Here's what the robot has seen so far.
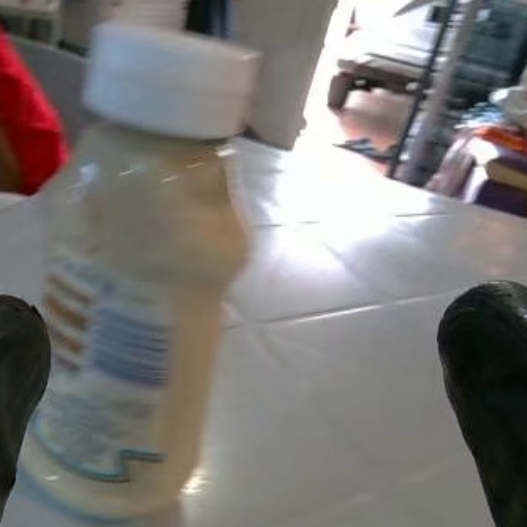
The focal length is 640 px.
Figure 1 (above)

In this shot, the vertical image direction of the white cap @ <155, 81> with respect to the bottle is up.
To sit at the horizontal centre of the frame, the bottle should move right.
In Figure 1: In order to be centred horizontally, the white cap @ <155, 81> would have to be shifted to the right.
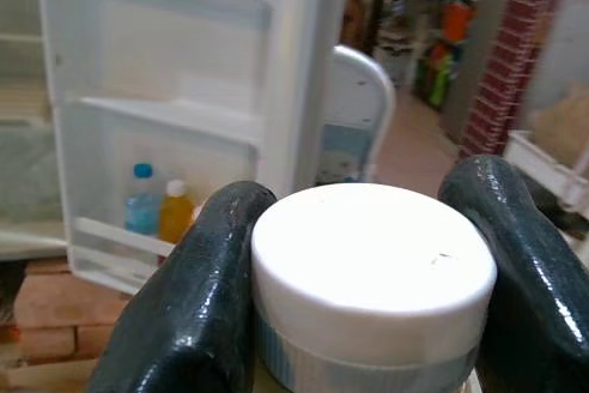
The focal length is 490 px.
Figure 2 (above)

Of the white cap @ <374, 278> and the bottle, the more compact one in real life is the white cap.
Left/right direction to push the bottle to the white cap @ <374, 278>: right.
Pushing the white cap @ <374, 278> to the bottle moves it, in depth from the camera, farther
